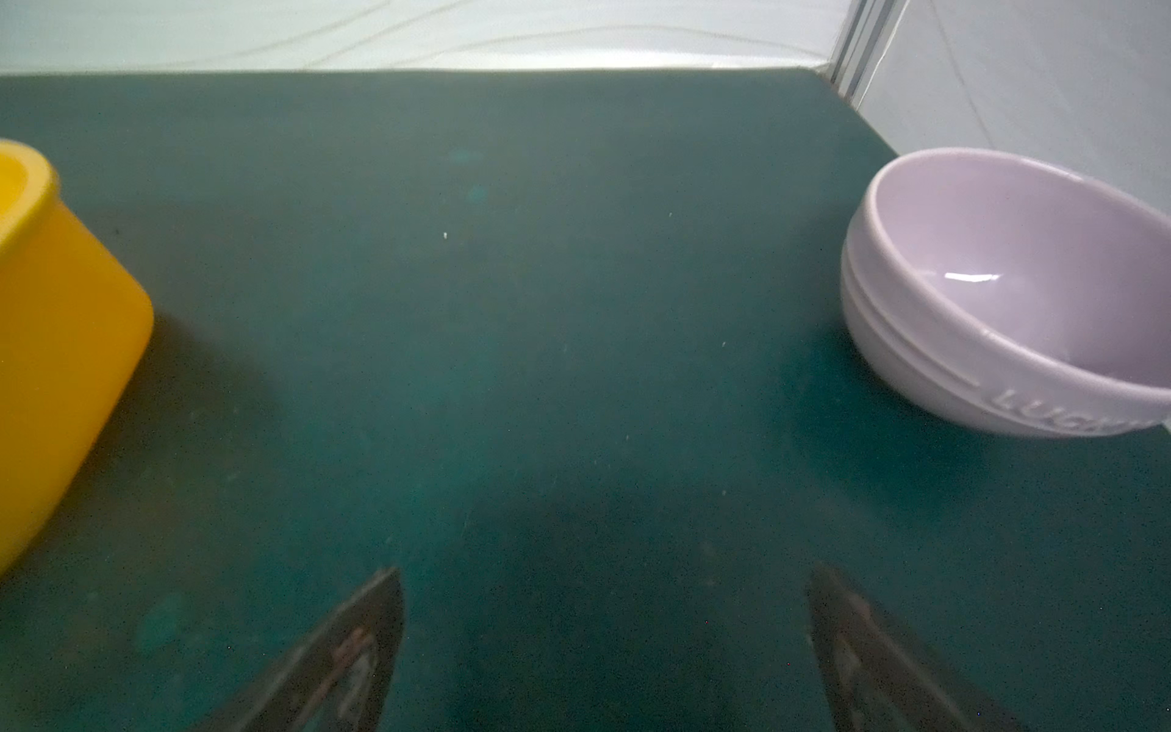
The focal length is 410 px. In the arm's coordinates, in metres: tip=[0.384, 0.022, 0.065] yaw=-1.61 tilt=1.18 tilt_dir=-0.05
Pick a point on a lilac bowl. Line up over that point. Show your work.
Lilac bowl: at (1006, 265)
Going straight down, the gripper lands at: (588, 636)
Error right in the image: about 0.184 m
Error up in the image: about 0.127 m
Image right, in the arm's axes = (cos(yaw), sin(yaw)) = (cos(-1.61), sin(-1.61)) = (-0.039, -0.999)
Image up, in the arm's axes = (-sin(yaw), cos(yaw)) = (0.999, -0.039)
Move = error right * image right + error up * image up = 0.184 * (-0.039, -0.999) + 0.127 * (0.999, -0.039) = (0.120, -0.189) m
Target = tip + move = (0.384, 0.022) + (0.120, -0.189) = (0.504, -0.167) m
Distance to move = sqrt(0.120^2 + (-0.189)^2) = 0.224 m
Already lined up (within 0.02 m)? 0.224 >= 0.02, so no
